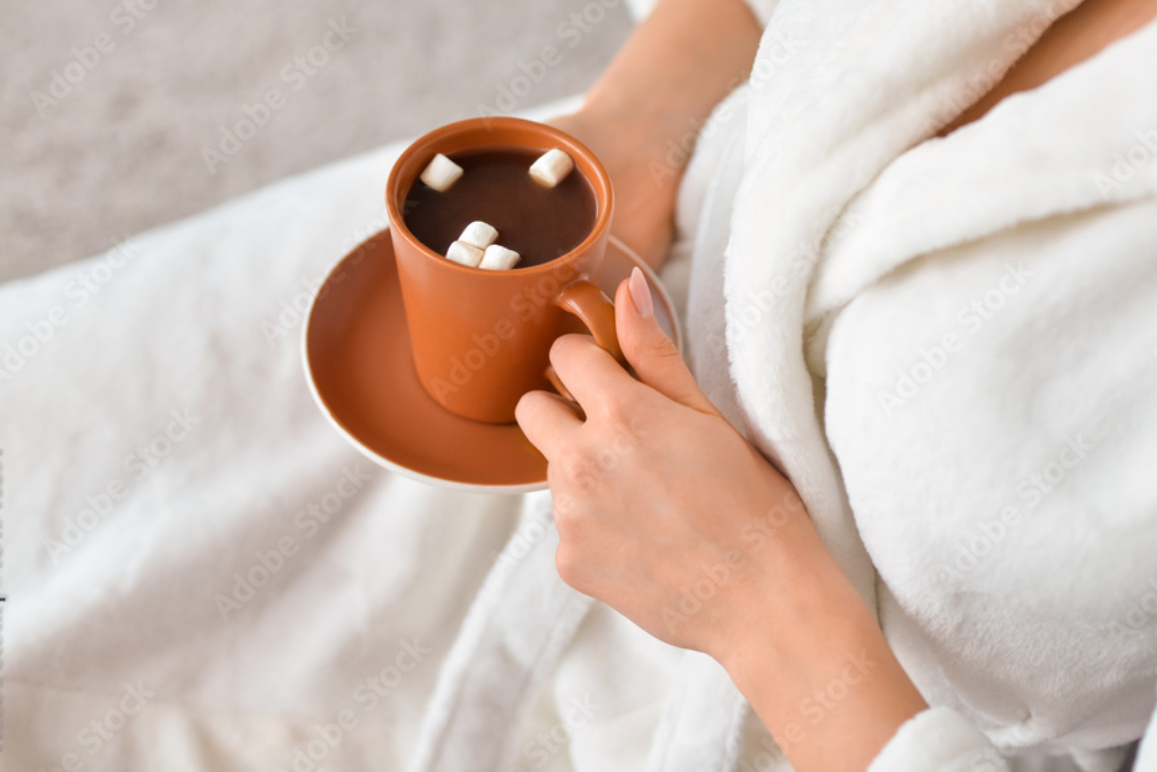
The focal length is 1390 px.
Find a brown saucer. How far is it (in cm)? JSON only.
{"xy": [393, 389], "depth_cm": 55.3}
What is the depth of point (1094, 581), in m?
0.449
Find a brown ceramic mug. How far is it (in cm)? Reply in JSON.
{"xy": [496, 305], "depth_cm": 48.3}
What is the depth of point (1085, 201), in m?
0.433
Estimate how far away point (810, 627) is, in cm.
46.9
